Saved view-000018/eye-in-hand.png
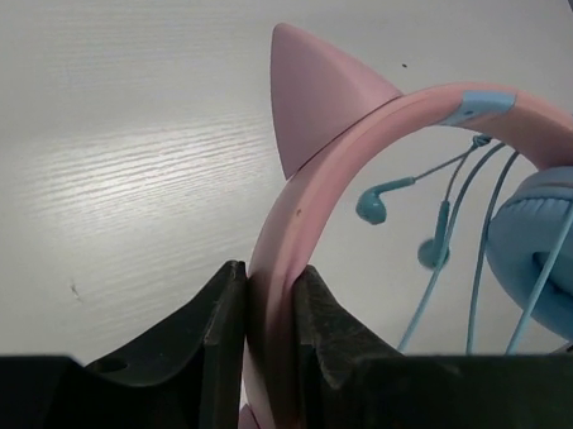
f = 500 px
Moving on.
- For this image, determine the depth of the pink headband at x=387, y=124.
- Roughly 14.0 cm.
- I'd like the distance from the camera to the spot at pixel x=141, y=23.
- I'd say 37.6 cm.
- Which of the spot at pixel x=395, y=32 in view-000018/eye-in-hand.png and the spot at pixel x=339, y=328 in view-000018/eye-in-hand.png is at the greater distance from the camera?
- The spot at pixel x=395, y=32 in view-000018/eye-in-hand.png is more distant.
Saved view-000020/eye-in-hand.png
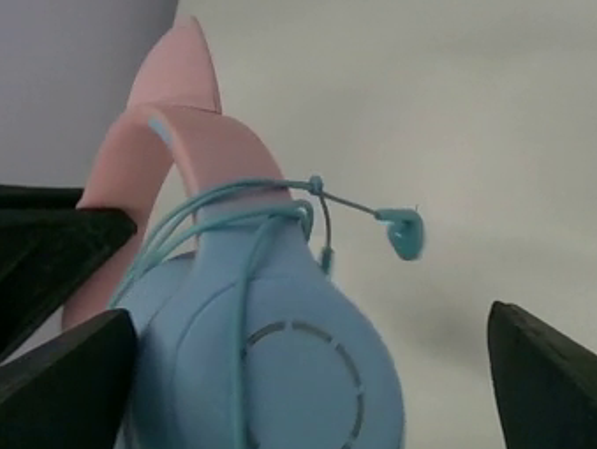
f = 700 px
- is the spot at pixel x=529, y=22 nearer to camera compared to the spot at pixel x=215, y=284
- no
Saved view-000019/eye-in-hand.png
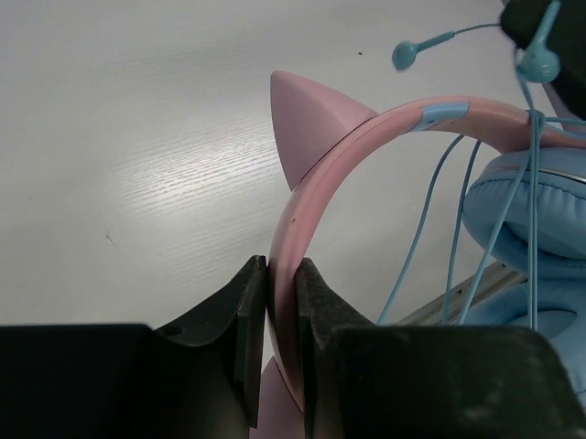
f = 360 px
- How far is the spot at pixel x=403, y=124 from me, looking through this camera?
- 13.8 cm.
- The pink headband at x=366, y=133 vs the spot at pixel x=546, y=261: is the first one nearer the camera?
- yes
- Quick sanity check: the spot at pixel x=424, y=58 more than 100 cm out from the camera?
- no
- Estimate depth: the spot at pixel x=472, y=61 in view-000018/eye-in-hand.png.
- The spot at pixel x=472, y=61 in view-000018/eye-in-hand.png sits about 53.0 cm away.
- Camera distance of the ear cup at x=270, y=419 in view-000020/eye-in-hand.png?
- Roughly 13.3 cm from the viewpoint.
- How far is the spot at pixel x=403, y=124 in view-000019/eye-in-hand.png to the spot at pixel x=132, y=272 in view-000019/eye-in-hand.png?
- approx 25.7 cm
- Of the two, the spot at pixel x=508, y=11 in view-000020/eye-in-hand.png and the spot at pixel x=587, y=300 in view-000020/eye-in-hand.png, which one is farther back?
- It's the spot at pixel x=508, y=11 in view-000020/eye-in-hand.png.
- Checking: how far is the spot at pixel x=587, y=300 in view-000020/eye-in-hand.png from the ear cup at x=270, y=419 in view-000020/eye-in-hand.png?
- Roughly 25.1 cm in a straight line.
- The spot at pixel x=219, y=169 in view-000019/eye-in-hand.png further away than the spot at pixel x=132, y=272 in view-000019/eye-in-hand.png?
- yes
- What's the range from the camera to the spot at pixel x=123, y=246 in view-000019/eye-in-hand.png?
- The spot at pixel x=123, y=246 in view-000019/eye-in-hand.png sits about 30.5 cm away.
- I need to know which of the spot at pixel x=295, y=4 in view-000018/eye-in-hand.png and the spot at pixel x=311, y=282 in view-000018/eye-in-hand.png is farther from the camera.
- The spot at pixel x=295, y=4 in view-000018/eye-in-hand.png is farther.
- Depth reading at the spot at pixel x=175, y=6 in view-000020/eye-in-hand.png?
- Roughly 83.7 cm.
